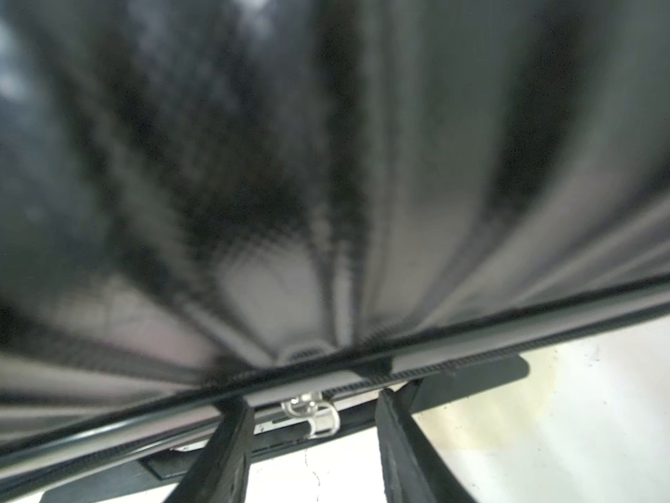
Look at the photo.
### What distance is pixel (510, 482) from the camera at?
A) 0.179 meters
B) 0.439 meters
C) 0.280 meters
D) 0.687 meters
A

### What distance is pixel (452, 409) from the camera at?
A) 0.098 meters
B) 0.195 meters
B

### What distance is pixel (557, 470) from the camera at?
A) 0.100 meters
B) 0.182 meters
B

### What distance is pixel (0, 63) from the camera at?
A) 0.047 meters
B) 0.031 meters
B

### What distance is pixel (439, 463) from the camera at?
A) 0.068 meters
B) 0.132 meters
A

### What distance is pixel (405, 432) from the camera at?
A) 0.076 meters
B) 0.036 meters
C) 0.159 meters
A

